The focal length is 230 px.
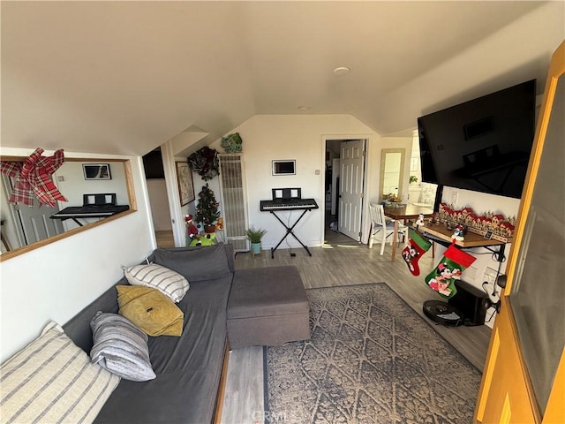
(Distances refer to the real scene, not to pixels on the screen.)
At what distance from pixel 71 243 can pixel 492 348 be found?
243 cm

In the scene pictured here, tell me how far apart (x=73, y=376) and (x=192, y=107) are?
1.94 meters

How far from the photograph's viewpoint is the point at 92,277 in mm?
1599

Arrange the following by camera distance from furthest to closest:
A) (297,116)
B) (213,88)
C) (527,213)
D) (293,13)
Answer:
(297,116), (213,88), (293,13), (527,213)

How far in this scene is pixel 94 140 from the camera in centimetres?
160

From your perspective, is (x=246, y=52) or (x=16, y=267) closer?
(x=16, y=267)

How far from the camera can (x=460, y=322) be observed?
2.20 meters

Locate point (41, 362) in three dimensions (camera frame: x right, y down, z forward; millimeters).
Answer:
(-1051, 655, 1000)

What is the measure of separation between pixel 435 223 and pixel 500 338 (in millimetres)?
1815

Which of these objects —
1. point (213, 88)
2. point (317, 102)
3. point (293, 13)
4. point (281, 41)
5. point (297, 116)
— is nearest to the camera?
point (293, 13)

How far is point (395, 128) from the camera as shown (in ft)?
11.3

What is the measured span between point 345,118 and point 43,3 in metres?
3.91

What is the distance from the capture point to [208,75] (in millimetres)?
1630

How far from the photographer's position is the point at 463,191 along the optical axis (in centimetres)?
252

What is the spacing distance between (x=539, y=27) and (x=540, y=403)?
5.94 feet

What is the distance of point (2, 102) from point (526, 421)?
2171 mm

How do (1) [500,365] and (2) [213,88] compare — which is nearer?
(1) [500,365]

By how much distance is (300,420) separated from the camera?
1439 millimetres

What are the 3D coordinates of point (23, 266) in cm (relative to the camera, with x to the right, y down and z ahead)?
(-128, 27, 114)

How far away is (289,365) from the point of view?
1841 millimetres

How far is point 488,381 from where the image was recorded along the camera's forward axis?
113cm

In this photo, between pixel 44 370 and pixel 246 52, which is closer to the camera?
pixel 44 370

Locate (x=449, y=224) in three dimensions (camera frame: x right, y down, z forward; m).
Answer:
(1.81, 0.14, 2.48)
